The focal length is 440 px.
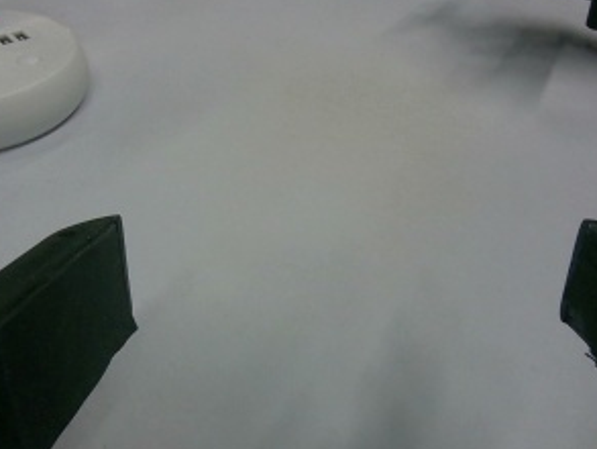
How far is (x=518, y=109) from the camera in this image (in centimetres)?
30.3

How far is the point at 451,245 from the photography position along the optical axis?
208 mm

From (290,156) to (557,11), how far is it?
38.6cm

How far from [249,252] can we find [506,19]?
0.382 meters

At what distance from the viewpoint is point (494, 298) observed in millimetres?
189

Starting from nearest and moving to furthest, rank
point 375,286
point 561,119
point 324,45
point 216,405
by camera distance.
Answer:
point 216,405
point 375,286
point 561,119
point 324,45

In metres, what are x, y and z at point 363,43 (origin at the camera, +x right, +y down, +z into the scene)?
(0.053, -0.146, 0.354)

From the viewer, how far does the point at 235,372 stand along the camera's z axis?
0.512 ft

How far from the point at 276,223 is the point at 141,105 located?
124 mm

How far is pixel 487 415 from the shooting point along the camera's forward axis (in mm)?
154

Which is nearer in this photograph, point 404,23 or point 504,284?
point 504,284

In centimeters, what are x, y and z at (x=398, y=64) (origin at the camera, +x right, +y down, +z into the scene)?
(7.6, -12.3, 33.5)

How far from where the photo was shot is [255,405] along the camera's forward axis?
149mm

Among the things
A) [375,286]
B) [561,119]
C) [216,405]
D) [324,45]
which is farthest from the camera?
[324,45]

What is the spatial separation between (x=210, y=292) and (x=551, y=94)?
29.3cm

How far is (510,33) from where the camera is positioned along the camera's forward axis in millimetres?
396

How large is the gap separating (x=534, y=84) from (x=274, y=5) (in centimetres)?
23.0

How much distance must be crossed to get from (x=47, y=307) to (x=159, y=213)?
0.463 feet

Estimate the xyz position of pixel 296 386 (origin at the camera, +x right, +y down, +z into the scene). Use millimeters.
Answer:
(-1, 56, 155)

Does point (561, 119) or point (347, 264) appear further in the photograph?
point (561, 119)

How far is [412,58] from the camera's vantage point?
13.58 inches

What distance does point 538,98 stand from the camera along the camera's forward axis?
0.317 meters

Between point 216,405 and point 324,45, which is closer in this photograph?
point 216,405
